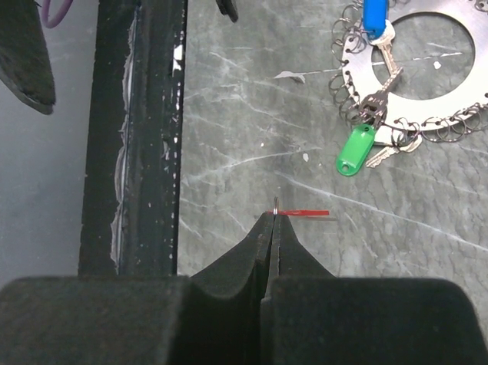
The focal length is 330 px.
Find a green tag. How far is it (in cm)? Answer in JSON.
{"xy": [353, 153], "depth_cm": 29.8}
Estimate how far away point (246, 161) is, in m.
0.330
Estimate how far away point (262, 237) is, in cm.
11.3
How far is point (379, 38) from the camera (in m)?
0.305
